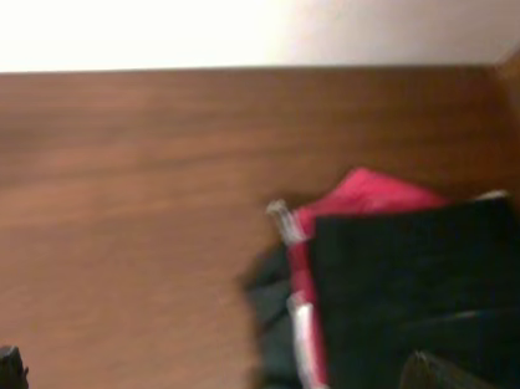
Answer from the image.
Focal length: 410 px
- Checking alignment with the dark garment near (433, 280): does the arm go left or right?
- Right.
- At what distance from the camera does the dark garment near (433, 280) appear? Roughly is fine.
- 0.34 metres.
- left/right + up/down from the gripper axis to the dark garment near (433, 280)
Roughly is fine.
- Right by 0.19 metres; down by 0.12 metres.
